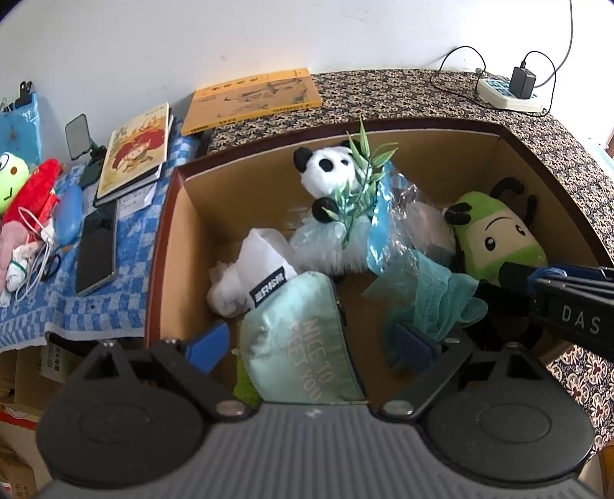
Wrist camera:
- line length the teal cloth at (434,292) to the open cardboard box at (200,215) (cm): 20.8
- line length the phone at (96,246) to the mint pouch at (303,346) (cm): 35.1
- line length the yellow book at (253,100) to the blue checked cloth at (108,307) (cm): 42.0
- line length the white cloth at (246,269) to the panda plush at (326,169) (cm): 9.5
